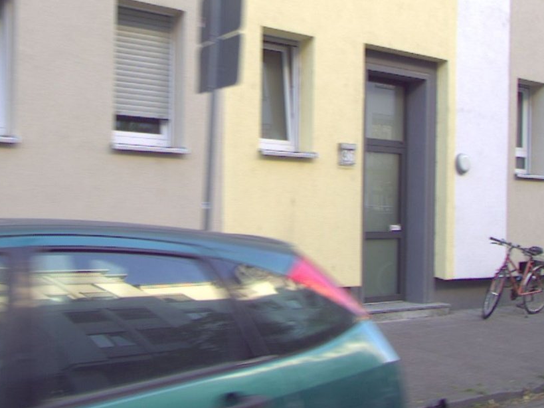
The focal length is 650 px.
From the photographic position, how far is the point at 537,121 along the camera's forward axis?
1104cm

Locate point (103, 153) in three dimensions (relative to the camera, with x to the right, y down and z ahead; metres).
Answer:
(-1.63, -0.48, 6.16)

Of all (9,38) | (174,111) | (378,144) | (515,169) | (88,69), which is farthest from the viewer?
(515,169)

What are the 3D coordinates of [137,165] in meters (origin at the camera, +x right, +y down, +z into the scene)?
(-1.34, -0.37, 6.40)

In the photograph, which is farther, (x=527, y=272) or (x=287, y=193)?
(x=527, y=272)

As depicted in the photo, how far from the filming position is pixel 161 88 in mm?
6862

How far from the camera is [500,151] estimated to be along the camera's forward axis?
1027 centimetres

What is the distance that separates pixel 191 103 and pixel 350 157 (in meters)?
2.37

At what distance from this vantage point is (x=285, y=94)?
8.14m

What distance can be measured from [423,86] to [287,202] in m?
2.98

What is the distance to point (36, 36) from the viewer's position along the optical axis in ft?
18.7

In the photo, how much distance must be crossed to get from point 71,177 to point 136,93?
121 cm

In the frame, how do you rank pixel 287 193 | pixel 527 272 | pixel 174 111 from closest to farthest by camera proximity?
pixel 174 111, pixel 287 193, pixel 527 272

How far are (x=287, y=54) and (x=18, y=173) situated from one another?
394cm

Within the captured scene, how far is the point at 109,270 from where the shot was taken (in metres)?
2.03

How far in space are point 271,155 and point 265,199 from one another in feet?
1.57

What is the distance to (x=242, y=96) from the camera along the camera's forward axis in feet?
23.7

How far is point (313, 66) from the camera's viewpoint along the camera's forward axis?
25.9 ft

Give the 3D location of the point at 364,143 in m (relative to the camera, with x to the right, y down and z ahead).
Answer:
(1.20, -0.77, 9.06)

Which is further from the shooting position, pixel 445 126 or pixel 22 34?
pixel 445 126

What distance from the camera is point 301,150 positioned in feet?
25.3

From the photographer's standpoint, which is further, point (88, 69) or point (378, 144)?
point (378, 144)

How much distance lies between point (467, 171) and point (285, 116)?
316 centimetres
